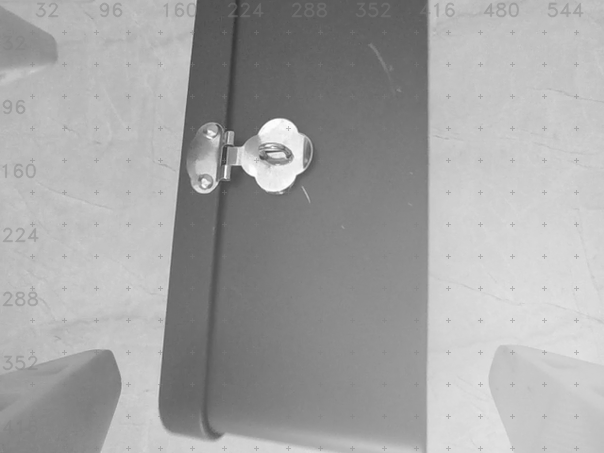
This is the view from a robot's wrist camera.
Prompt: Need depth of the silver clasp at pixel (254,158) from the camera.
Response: 4.4 inches.

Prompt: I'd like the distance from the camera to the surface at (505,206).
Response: 8.1 inches.

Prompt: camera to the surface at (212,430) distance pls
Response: 4.3 inches.

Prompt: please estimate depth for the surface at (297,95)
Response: 4.5 inches.

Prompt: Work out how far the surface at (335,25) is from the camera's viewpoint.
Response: 4.5 inches.

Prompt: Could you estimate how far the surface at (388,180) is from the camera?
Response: 4.0 inches.

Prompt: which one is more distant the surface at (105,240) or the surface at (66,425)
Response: The surface at (105,240).

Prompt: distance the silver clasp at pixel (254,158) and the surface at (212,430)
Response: 3.2 inches.

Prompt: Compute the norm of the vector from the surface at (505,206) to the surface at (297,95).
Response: 5.9 inches.

